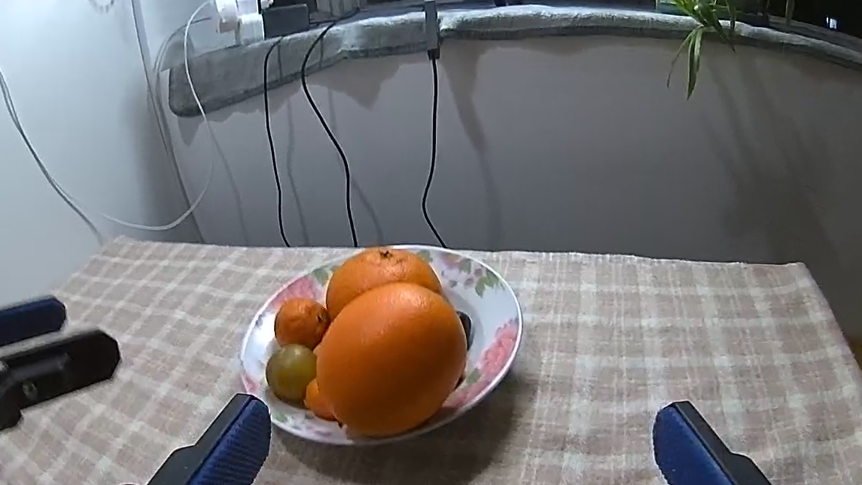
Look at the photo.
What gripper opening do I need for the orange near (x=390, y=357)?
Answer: 2.8 in
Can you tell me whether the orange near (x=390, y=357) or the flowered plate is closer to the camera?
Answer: the orange
